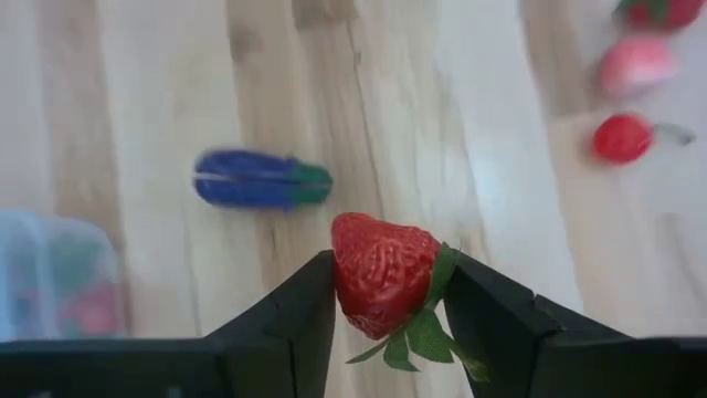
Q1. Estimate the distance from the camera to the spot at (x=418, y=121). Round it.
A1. 21 cm

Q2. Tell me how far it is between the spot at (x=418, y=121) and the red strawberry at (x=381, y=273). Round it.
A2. 15 cm

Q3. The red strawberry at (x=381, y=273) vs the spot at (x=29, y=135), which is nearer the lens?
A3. the red strawberry at (x=381, y=273)

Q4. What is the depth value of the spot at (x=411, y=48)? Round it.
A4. 21 cm

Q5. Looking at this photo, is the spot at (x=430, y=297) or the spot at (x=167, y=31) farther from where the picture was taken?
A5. the spot at (x=167, y=31)

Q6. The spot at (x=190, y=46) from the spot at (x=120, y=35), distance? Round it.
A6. 5 cm

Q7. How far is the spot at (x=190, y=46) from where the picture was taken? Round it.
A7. 23 cm

